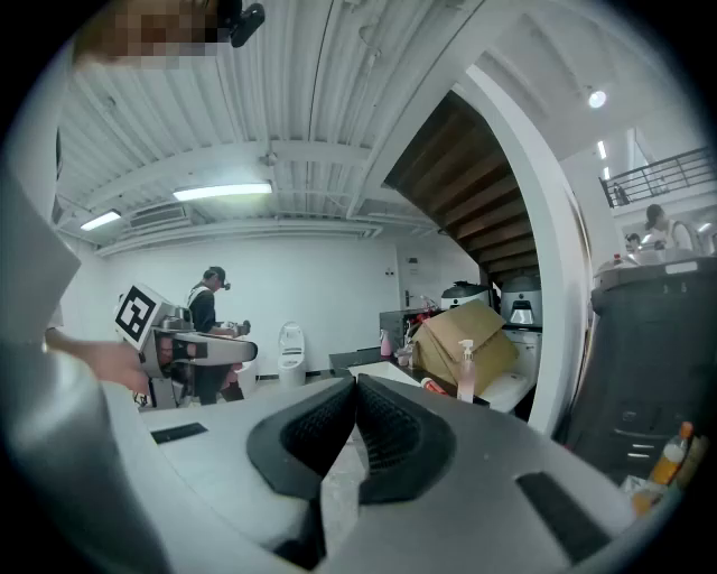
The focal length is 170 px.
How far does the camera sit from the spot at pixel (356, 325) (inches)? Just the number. 119.0
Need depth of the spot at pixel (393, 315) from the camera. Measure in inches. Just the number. 60.8
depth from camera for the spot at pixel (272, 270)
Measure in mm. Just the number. 2680
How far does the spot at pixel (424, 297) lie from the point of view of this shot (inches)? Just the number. 63.2
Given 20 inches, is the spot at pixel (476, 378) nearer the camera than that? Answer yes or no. No
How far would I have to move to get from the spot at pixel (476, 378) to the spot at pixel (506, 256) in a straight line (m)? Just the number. 2.176
